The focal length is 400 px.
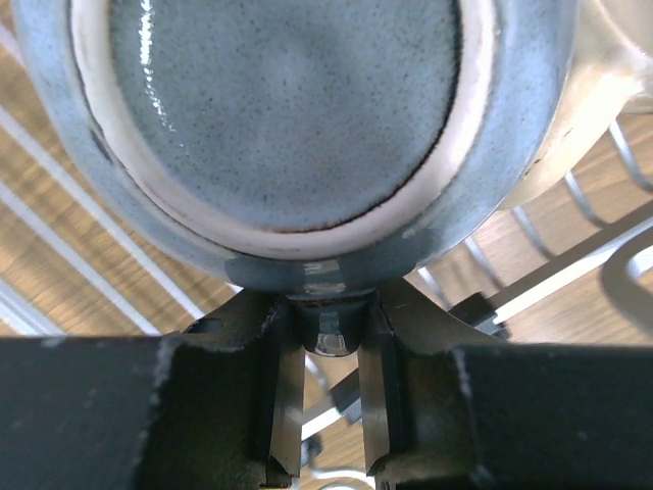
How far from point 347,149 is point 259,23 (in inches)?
0.97

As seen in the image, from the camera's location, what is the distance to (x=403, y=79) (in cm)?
6.6

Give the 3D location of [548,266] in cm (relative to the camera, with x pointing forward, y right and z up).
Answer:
(14.6, 8.3, -0.4)

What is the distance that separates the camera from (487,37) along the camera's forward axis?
0.063 metres

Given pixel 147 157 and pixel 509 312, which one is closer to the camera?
pixel 147 157

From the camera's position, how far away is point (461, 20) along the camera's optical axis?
0.061 metres

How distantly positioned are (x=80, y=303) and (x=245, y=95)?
8.10 inches

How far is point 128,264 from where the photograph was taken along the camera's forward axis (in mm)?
215

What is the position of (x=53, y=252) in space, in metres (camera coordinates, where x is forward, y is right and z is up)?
(0.217, -0.146, 0.002)

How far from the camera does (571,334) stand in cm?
23.2

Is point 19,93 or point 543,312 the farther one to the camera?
point 543,312

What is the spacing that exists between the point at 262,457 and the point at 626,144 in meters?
0.226

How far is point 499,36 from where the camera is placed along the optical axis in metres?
0.063

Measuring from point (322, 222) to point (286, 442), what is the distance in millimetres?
47

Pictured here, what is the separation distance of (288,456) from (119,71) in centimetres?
8.3

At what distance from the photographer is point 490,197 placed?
0.263 ft

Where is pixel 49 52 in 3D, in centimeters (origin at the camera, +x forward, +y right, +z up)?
(6.7, -4.6, 3.4)

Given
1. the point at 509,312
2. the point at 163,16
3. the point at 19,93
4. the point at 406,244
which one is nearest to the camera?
the point at 163,16

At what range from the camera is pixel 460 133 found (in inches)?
2.78

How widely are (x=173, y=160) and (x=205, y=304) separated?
0.156 meters

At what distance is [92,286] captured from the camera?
0.725ft

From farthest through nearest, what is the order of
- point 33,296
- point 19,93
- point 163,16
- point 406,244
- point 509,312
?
1. point 33,296
2. point 19,93
3. point 509,312
4. point 406,244
5. point 163,16

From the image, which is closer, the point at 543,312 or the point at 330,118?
the point at 330,118
